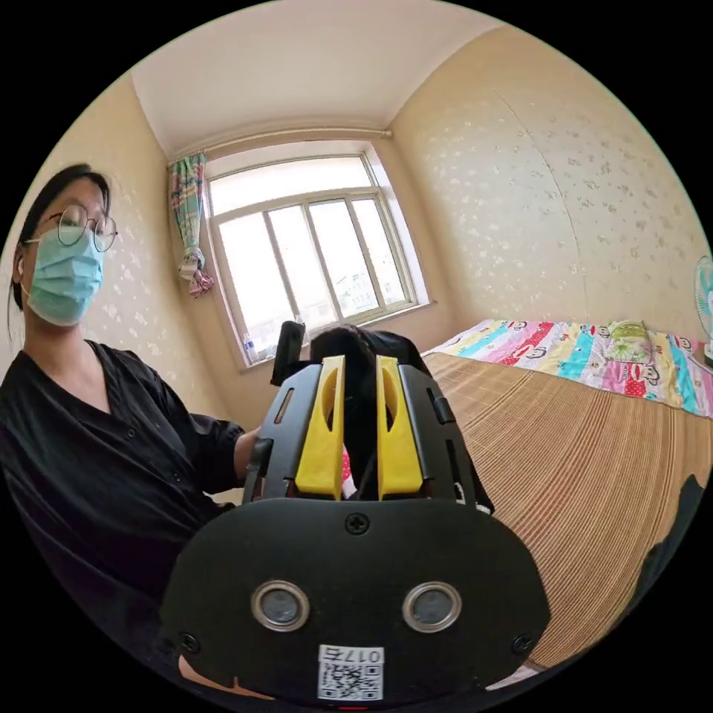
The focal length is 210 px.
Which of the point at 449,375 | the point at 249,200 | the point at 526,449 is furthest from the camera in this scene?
the point at 249,200

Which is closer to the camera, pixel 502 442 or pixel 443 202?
pixel 502 442

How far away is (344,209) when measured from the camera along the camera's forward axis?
178.7cm

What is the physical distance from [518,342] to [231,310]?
7.105 ft

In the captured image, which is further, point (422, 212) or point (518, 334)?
point (422, 212)

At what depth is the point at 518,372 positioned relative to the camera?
30.93 inches

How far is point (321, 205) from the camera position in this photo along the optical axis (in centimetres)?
171.4

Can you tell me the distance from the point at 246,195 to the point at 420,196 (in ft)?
5.84

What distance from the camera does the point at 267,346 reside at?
5.524 feet

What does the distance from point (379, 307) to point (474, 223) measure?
1203 mm

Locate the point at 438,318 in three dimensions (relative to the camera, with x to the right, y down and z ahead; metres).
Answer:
(0.844, -0.459, 1.984)

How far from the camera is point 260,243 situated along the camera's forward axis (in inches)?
62.29

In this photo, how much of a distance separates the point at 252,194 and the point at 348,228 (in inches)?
41.43

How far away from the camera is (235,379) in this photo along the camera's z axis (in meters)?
1.53

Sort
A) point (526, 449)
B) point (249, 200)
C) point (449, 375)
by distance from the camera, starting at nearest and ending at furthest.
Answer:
point (526, 449)
point (449, 375)
point (249, 200)

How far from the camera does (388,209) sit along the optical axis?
1.85 m

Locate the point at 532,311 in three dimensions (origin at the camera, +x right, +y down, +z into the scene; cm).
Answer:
(136.5, -39.8, 121.7)

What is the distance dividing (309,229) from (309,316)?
0.86 metres

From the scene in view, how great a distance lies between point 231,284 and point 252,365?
0.74 m

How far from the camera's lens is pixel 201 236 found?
1.27 meters

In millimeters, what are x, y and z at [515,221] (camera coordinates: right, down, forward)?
(1178, -1046, 1035)

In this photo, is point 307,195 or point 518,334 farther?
point 307,195

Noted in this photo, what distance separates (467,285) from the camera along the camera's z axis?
1747 millimetres
